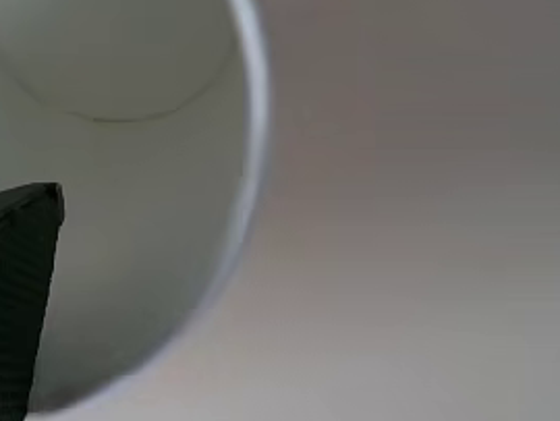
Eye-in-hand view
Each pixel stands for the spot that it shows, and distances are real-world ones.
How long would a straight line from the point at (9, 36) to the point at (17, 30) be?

0.2 centimetres

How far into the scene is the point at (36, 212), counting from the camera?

9.0 centimetres

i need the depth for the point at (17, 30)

16.9 centimetres

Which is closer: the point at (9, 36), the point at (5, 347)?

the point at (5, 347)

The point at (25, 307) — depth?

8.9 centimetres

